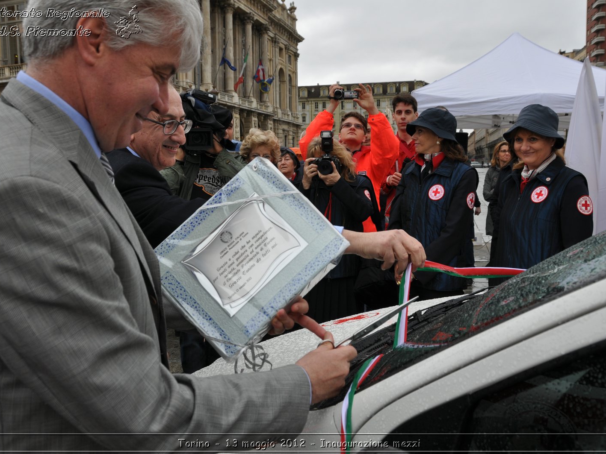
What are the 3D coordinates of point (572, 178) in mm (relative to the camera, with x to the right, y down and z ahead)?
(1780, -322, 3221)

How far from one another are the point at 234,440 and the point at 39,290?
1.73 ft

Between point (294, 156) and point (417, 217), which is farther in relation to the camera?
point (294, 156)

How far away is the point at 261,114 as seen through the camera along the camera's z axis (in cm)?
5012

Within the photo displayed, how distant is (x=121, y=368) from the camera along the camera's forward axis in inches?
38.0

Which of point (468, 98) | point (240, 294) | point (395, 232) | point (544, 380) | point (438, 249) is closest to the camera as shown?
point (544, 380)

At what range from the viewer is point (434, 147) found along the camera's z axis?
3797mm

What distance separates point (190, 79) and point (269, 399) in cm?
3741

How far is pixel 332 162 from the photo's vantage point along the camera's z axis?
3815mm

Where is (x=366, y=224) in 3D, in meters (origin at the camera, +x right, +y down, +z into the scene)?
(0.55, -0.03, 4.18)

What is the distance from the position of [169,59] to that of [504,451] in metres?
1.15

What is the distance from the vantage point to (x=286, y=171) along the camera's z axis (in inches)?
201

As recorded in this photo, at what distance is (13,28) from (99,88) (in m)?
3.52

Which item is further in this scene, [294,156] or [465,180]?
[294,156]

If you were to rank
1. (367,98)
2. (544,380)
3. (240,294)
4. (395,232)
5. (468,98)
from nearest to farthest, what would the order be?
(544,380) → (240,294) → (395,232) → (367,98) → (468,98)

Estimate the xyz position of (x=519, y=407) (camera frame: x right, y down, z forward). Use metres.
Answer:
(0.44, 0.37, 1.00)

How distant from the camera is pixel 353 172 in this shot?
13.3ft

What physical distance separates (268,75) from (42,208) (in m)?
56.2

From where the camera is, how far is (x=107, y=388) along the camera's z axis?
95 centimetres

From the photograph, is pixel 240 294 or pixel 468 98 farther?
pixel 468 98

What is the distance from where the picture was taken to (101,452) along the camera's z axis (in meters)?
1.04

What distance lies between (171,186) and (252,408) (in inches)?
105

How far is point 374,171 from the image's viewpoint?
514 cm
